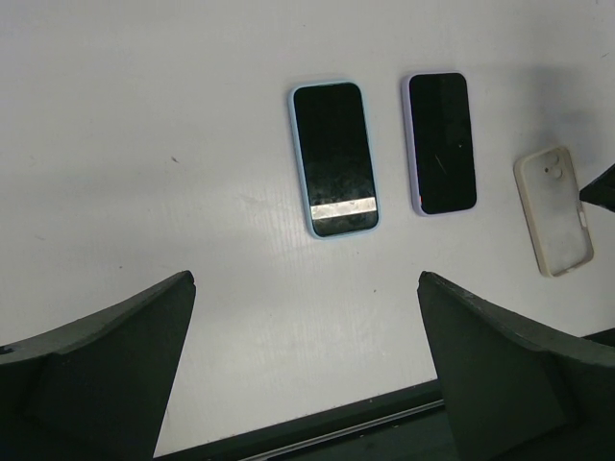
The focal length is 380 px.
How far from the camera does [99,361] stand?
83mm

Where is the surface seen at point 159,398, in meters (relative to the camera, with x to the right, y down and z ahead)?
(-0.046, 0.050, 0.115)

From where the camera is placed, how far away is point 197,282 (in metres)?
0.351

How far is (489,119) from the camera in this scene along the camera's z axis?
0.420m

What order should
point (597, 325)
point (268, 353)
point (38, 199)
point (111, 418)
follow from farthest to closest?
point (597, 325) > point (268, 353) > point (38, 199) > point (111, 418)

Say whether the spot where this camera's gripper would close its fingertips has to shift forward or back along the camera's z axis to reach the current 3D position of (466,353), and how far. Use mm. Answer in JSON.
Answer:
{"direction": "back", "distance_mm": 45}

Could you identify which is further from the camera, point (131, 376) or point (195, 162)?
point (195, 162)

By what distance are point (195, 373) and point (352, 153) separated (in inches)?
10.19

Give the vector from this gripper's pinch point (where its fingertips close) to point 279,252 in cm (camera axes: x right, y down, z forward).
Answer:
(-2.9, -0.2, 21.8)

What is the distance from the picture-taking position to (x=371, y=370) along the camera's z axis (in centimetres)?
40.0

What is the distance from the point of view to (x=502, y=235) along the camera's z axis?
1.419ft

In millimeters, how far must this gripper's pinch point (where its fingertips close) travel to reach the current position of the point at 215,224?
222

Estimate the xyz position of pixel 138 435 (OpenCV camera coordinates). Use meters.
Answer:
(-0.047, 0.054, 0.102)

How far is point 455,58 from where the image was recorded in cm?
40.5

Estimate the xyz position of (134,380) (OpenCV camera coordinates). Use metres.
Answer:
(-0.047, 0.038, 0.099)

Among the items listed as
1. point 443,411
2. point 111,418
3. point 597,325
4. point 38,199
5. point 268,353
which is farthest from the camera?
point 597,325

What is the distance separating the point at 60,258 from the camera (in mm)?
321

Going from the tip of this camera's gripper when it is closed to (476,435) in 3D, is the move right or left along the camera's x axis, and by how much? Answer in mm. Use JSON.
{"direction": "right", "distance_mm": 46}

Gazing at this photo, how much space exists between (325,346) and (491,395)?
0.305 meters

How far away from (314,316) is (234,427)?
0.438 ft

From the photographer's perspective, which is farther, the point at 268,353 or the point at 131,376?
the point at 268,353

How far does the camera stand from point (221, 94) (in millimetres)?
346

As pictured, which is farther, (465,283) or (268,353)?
(465,283)

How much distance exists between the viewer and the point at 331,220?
369 mm

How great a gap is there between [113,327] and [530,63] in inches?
19.88

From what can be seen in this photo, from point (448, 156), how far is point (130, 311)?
370mm

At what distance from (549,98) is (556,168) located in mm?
83
